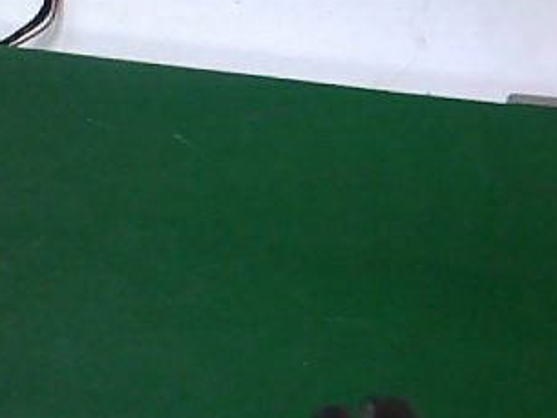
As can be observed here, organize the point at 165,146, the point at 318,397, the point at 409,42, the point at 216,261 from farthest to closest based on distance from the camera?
the point at 409,42
the point at 165,146
the point at 216,261
the point at 318,397

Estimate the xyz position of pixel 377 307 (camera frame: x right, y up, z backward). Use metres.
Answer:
(0.033, -0.033, -0.295)

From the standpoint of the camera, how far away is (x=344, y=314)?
294mm

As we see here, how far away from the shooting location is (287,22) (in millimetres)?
455

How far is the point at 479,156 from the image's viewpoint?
1.065 feet

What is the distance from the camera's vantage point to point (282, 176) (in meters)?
0.323

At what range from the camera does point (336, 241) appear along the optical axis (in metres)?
0.308

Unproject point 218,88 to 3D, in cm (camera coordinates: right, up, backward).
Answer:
(-2.2, 4.5, -34.3)

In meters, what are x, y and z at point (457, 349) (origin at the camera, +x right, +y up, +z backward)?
(0.058, -0.046, -0.286)

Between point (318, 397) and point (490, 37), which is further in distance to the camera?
point (490, 37)

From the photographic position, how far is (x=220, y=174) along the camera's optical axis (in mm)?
324

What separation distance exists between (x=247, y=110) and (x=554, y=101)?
0.382 ft

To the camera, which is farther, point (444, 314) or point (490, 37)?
point (490, 37)

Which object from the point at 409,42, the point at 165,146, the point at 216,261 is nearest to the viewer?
the point at 216,261

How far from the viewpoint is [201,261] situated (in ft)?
1.005

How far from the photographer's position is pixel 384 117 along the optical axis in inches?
13.17

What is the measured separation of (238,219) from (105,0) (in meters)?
0.199

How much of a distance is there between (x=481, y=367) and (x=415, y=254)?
4.5 cm

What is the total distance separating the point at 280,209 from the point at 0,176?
0.098m

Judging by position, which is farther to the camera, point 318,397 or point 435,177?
point 435,177

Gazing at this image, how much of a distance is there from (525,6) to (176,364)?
0.278 metres

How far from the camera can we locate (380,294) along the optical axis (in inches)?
11.72

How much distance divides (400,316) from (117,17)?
0.796 feet
